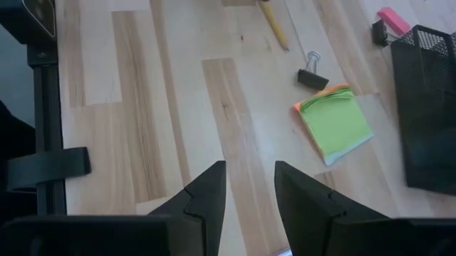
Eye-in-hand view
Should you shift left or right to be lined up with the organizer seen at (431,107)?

Right

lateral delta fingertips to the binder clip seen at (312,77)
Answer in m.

0.087 m right

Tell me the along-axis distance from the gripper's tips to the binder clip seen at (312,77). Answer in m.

About 0.177 m

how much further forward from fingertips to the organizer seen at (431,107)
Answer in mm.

About 150 mm

